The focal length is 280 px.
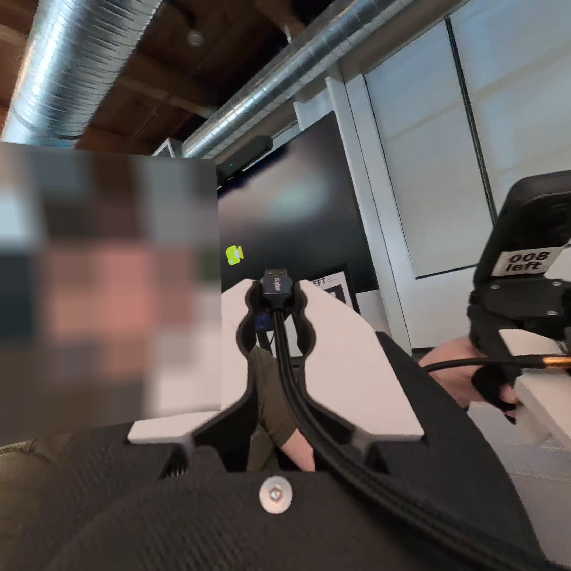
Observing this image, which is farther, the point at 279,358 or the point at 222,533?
the point at 279,358

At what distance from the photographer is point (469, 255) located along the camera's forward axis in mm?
2559

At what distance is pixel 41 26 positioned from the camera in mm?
1681

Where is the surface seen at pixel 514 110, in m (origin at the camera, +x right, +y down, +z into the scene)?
(1.776, -1.339, 2.286)

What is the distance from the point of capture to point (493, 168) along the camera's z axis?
2.40 m

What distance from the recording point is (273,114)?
316.6 cm

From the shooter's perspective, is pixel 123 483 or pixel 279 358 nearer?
pixel 123 483

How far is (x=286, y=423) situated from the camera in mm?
477

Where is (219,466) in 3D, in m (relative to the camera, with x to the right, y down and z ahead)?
(-0.013, 0.037, 0.055)

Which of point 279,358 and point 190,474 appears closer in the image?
point 190,474

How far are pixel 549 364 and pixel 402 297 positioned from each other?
2.93 metres

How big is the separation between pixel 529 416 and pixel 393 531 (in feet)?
0.62

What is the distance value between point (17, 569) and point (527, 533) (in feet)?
0.28

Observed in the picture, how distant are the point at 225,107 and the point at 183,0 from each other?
74.6cm

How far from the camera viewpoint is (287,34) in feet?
8.30

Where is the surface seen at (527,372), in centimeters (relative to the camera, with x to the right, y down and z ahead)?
(14.1, 5.2, 16.3)

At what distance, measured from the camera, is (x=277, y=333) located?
0.11m

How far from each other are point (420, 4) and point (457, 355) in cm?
321.4

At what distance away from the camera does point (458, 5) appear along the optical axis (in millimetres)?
2373

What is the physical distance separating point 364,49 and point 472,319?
3.27m

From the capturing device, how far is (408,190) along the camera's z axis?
9.119 ft
